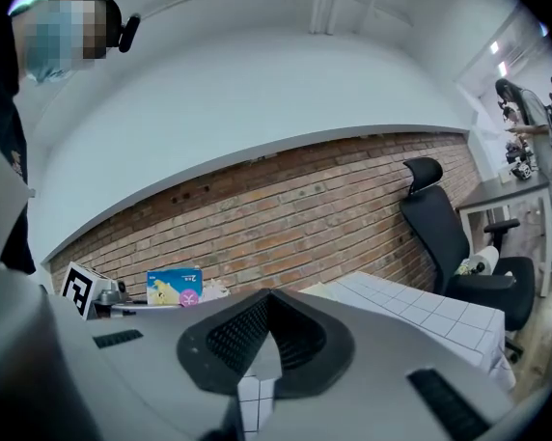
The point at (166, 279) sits 0.180 m from the camera.
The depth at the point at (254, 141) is 0.588 m.
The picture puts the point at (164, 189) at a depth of 0.632 m.
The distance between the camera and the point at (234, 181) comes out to 0.708 m.
